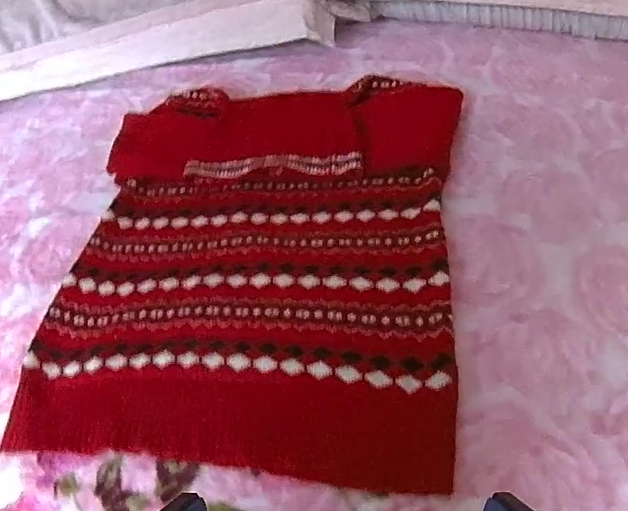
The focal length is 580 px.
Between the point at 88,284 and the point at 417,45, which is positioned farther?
the point at 417,45

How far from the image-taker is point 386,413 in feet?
1.46

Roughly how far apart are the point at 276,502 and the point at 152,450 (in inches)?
4.55

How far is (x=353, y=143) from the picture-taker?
0.69 meters

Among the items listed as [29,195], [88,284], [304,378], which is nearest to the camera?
[304,378]

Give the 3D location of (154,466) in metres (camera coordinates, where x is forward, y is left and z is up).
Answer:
(0.444, 0.132, -0.167)

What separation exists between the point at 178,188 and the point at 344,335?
0.30 meters

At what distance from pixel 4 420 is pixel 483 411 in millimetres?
448

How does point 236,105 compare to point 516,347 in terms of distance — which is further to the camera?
point 236,105

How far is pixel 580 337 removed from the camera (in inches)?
18.74

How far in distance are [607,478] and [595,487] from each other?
0.044 ft

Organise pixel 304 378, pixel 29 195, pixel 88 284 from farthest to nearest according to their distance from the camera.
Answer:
pixel 29 195 > pixel 88 284 > pixel 304 378

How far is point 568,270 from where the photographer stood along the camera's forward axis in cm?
53.3

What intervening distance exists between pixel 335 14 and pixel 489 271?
0.54m

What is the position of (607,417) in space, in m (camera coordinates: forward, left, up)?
(0.417, -0.237, -0.122)

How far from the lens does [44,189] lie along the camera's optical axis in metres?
0.77

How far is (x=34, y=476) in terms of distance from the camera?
45.7 cm

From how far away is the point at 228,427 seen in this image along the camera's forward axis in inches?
17.93

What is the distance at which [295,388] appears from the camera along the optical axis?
472mm

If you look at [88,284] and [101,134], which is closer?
[88,284]

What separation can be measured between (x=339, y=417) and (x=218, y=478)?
107mm

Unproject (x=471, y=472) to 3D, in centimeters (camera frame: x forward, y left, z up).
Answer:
(40.2, -11.7, -15.8)

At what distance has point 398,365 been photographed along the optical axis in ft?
1.55
